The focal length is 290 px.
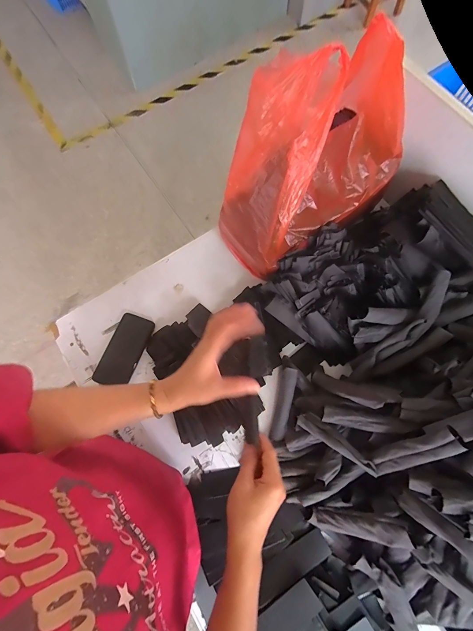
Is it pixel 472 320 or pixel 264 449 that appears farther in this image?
pixel 472 320

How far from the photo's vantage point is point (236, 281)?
27.22 inches

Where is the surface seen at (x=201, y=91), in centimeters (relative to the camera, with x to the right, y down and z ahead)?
(-21.8, -139.0, 183.3)

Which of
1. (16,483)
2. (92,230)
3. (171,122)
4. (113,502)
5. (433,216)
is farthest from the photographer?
(171,122)

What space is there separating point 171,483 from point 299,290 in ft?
1.377

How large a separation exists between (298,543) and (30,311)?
1638 mm

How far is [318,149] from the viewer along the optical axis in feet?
1.452

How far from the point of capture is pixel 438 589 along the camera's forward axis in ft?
1.376

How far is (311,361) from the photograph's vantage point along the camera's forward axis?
0.644 meters

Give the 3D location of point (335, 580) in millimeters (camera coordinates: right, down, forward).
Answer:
(171, 462, 495)

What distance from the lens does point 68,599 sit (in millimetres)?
195

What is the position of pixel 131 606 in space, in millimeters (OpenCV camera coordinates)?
(-87, 239, 231)

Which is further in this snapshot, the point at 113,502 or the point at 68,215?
the point at 68,215

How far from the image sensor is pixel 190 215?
1.707 m

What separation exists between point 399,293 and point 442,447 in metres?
0.280

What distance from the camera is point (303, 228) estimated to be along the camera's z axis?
1.964ft

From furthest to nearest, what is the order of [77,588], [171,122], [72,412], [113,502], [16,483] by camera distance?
[171,122] → [72,412] → [113,502] → [16,483] → [77,588]

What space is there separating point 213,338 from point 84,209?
5.290 ft

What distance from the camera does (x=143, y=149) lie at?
1691 mm

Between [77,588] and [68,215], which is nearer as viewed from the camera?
[77,588]

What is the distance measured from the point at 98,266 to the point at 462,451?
1.675 meters

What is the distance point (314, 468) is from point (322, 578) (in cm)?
17.6

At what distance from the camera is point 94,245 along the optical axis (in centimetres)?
158.5
